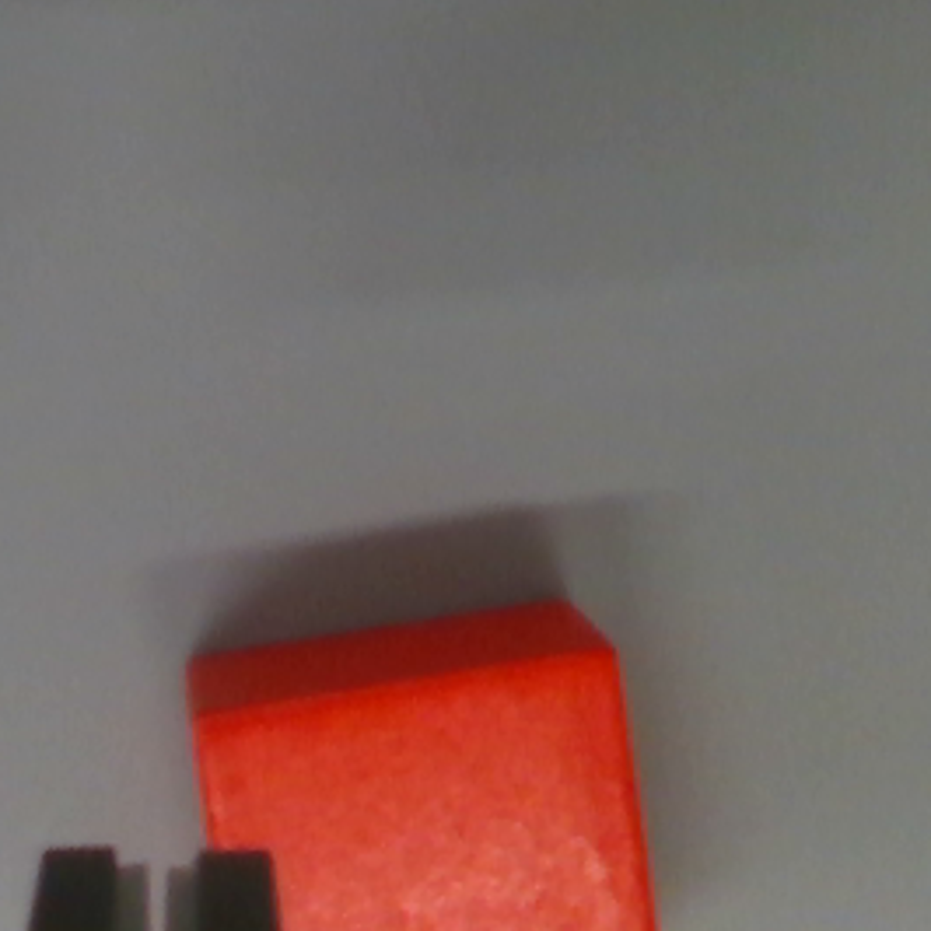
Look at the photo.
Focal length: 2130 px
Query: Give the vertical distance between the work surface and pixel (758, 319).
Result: 0.0 centimeters
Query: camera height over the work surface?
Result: 23.4 centimeters
